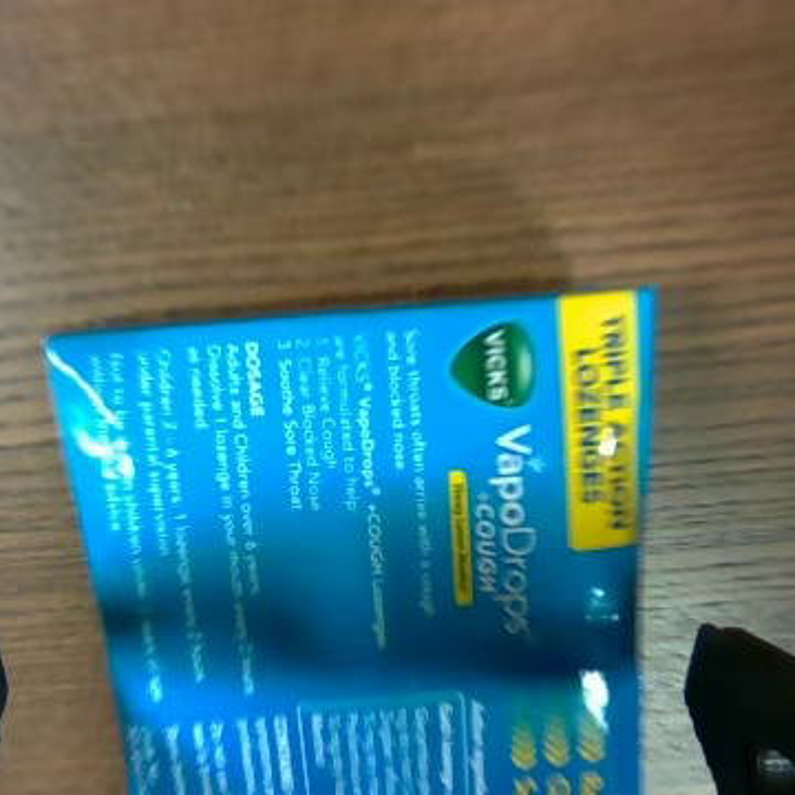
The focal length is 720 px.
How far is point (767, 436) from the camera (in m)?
0.129
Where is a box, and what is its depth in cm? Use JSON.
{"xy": [358, 473], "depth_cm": 9.6}
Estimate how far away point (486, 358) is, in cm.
9.4
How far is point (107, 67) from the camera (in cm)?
11.4
